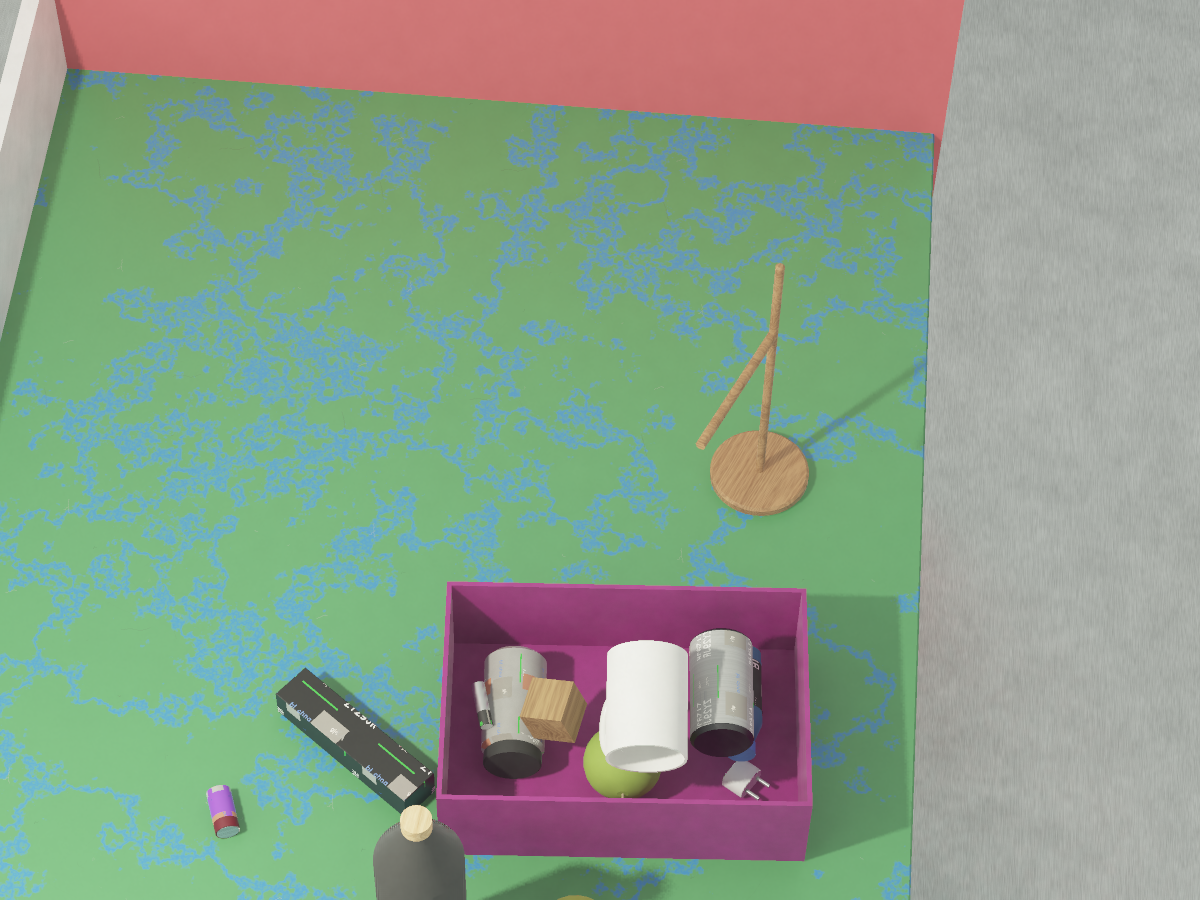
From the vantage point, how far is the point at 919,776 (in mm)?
4119

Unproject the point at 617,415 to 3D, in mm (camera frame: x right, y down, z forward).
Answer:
(20, -40, 3554)

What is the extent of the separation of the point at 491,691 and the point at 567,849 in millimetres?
187

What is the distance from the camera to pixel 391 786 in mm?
3231

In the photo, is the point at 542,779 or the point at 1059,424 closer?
the point at 542,779

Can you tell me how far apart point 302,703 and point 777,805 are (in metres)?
0.525

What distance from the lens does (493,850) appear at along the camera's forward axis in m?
3.221

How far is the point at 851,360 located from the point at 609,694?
0.637 m

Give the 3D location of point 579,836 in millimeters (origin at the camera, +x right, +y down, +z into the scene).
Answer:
(-21, 398, 3193)

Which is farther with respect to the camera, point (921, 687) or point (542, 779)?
point (921, 687)

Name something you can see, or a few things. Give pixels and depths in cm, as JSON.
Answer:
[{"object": "jar", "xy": [506, 706], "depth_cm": 325.3}, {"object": "battery", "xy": [223, 811], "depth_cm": 322.5}]

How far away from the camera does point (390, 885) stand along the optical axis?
294.4 cm

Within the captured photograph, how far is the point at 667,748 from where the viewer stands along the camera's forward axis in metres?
3.180

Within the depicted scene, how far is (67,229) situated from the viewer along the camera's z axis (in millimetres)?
3697

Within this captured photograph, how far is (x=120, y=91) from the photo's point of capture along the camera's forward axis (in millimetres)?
3823

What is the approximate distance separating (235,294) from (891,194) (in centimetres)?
79.7

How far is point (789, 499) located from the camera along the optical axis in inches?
136.78

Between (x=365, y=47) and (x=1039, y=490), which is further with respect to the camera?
(x=1039, y=490)
